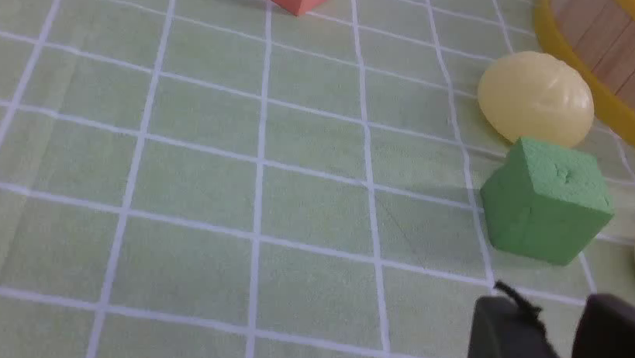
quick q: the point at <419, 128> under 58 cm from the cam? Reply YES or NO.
YES
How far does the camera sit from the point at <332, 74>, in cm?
33.9 cm
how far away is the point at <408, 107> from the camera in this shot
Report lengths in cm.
34.1 cm
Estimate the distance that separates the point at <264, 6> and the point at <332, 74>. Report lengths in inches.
2.2 in
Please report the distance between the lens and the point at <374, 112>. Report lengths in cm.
33.0 cm
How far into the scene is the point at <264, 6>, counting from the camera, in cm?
35.8 cm
